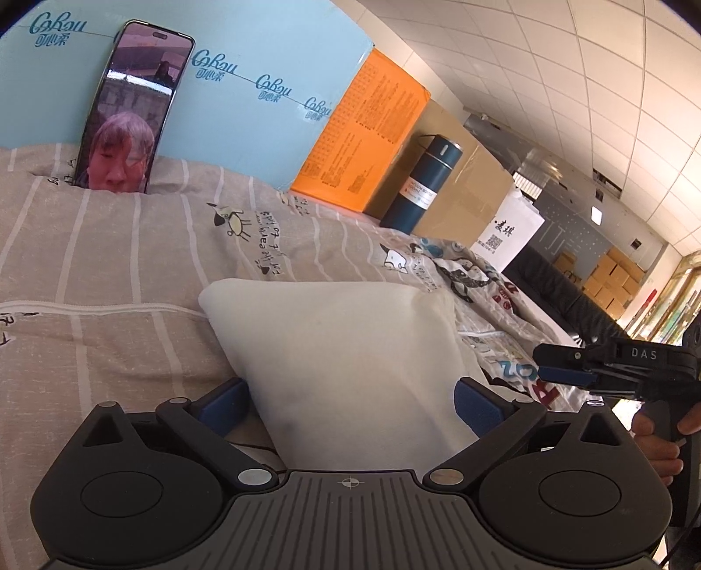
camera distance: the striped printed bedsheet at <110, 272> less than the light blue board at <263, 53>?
Yep.
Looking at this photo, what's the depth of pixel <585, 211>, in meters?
Close to 4.579 meters.
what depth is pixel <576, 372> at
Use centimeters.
The camera is 20.1 centimeters from pixel <576, 372>.
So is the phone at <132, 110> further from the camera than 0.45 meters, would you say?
Nope.
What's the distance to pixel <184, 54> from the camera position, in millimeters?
It's about 197 millimeters away.
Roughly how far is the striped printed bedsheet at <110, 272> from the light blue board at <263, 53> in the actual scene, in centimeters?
Roughly 27.9 centimeters in a straight line.
